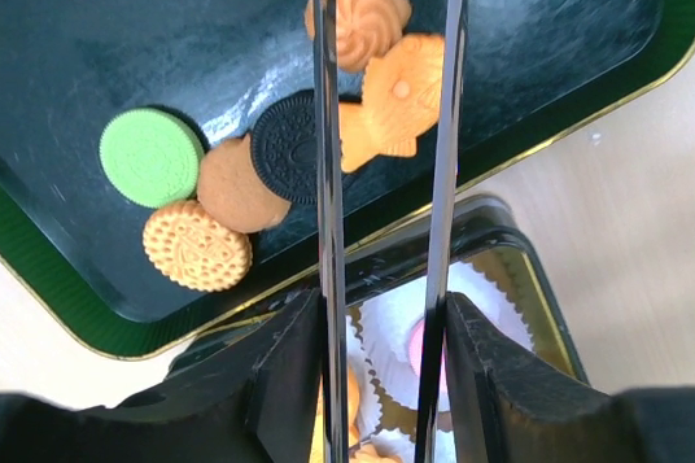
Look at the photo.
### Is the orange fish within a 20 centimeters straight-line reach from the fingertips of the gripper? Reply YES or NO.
YES

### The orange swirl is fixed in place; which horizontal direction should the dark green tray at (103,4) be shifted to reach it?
right

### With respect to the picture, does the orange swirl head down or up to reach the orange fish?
down

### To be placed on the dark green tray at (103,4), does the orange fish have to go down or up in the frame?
up

